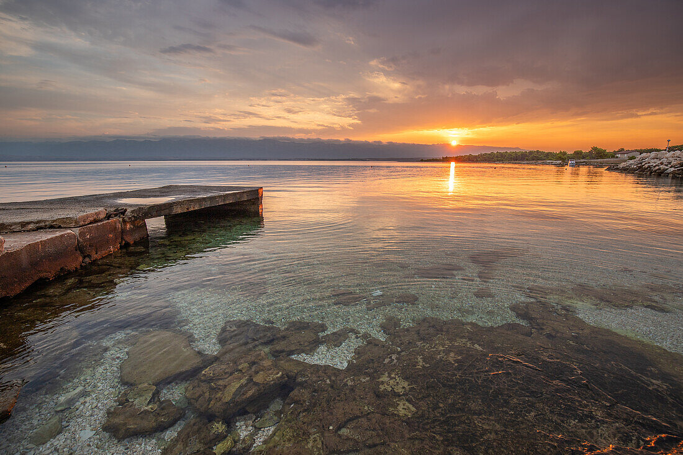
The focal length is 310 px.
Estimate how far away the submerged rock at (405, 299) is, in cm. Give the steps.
Opposite edges: (395, 298), (418, 299)
Real size ~ 35.8 cm
Apparent size = sqrt((418 - 395)**2 + (299 - 298)**2) = 23 px
Depth = focal length * real size / apparent size = 310 * 35.8 / 23 = 482.5 cm
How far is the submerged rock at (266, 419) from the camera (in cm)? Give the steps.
Opposite edges: (256, 427), (274, 411)
Real size ~ 20.3 cm
Apparent size = sqrt((274 - 256)**2 + (427 - 411)**2) = 24 px
Depth = focal length * real size / apparent size = 310 * 20.3 / 24 = 262.2 cm
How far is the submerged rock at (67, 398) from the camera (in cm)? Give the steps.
Opposite edges: (81, 386), (57, 411)
Real size ~ 31.6 cm
Apparent size = sqrt((81 - 57)**2 + (411 - 386)**2) = 35 px
Depth = focal length * real size / apparent size = 310 * 31.6 / 35 = 279.9 cm
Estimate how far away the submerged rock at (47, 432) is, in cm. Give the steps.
Opposite edges: (30, 443), (60, 417)
Real size ~ 32.5 cm
Apparent size = sqrt((60 - 30)**2 + (443 - 417)**2) = 40 px
Depth = focal length * real size / apparent size = 310 * 32.5 / 40 = 251.9 cm
